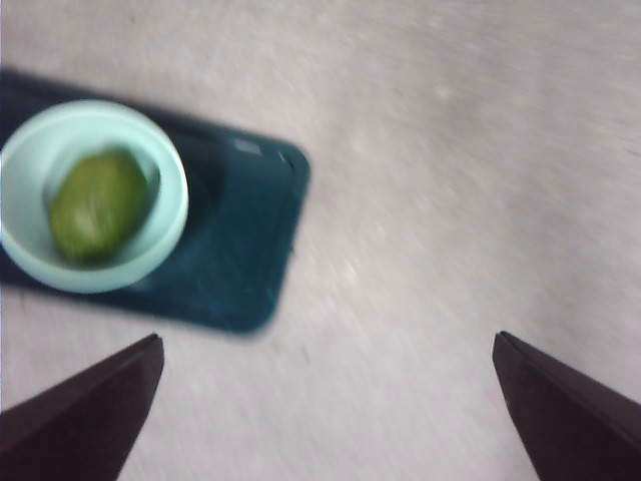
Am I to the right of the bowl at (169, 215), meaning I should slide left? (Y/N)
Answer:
Y
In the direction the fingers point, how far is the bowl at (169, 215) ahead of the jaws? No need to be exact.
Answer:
About 8 inches
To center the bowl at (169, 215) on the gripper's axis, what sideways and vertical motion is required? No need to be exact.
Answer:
Left: 4 inches, then down: 1 inch
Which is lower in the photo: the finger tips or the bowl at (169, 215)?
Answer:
The finger tips
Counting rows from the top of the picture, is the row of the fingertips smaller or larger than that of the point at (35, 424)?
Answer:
Smaller
